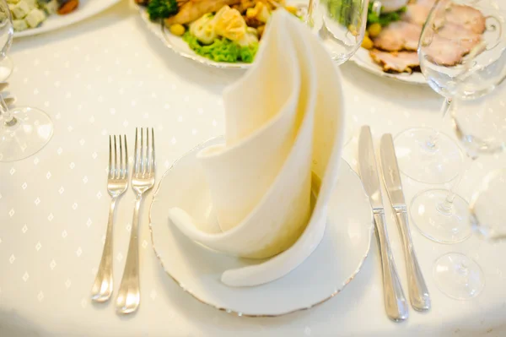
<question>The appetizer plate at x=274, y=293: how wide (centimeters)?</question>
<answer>Approximately 21 centimetres.</answer>
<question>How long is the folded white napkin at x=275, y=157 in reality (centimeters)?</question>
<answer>Probably 24 centimetres.</answer>
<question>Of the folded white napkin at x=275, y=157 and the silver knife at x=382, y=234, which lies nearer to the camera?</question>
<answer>The folded white napkin is nearer.</answer>
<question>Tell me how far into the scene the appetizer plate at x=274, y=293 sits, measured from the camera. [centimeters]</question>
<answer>59 centimetres or so.</answer>
